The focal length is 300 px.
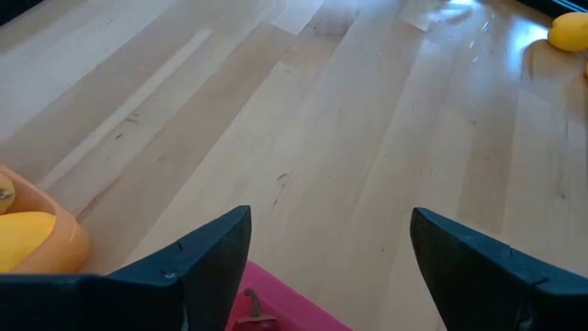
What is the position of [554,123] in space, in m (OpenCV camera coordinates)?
(0.328, -0.057, 0.375)

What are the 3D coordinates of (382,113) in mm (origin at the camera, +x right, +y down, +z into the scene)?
(95, -60, 327)

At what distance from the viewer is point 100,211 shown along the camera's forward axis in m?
0.230

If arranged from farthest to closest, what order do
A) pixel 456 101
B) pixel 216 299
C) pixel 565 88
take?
pixel 565 88
pixel 456 101
pixel 216 299

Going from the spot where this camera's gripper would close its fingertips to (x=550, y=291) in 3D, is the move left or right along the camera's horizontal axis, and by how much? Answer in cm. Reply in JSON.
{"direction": "right", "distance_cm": 3.6}

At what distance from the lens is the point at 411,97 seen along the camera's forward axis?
0.347 metres

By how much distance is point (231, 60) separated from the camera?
0.319 meters

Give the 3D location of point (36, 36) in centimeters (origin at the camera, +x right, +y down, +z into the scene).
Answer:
(-25.1, -12.8, 28.5)

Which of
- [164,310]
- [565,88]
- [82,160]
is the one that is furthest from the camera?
[565,88]

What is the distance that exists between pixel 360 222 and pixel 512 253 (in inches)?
7.83

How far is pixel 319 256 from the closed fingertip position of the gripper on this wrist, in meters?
0.148

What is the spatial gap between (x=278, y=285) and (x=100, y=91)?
238 mm

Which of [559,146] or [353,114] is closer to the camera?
[353,114]

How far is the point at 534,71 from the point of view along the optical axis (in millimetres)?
415

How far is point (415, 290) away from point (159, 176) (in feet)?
0.777

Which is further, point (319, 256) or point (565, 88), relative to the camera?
point (565, 88)

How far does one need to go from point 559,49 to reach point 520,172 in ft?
0.883

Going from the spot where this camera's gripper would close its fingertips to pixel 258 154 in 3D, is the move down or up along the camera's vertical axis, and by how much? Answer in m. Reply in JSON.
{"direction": "up", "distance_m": 0.033}

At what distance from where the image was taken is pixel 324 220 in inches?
10.29

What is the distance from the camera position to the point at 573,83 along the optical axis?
0.420 metres

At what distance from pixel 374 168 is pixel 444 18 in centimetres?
29.0

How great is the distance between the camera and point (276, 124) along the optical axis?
29.5cm

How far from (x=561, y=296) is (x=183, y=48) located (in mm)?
345

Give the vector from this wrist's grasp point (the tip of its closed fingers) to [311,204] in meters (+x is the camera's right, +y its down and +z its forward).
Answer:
(0.003, 0.013, 0.156)

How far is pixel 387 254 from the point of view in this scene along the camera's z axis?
0.259 metres

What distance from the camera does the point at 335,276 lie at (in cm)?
24.3
